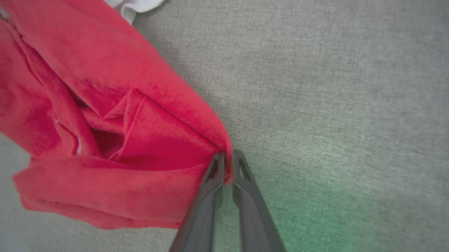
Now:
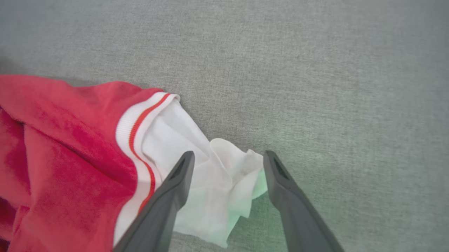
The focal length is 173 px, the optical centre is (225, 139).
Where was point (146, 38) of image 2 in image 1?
out of view
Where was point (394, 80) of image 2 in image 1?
out of view
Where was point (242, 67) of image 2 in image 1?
out of view
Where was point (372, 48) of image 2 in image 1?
out of view
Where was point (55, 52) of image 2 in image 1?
out of view
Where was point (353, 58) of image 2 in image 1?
out of view
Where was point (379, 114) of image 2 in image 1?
out of view
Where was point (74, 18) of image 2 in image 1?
out of view
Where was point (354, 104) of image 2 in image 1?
out of view
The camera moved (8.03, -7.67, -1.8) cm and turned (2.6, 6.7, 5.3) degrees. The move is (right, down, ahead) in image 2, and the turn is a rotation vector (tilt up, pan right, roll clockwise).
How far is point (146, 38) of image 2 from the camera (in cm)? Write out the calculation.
Match in image 1: out of view, so can't triangulate
Depth ≈ 17.2 cm
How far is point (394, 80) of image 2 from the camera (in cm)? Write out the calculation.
Match in image 1: out of view, so can't triangulate
Depth ≈ 13.8 cm
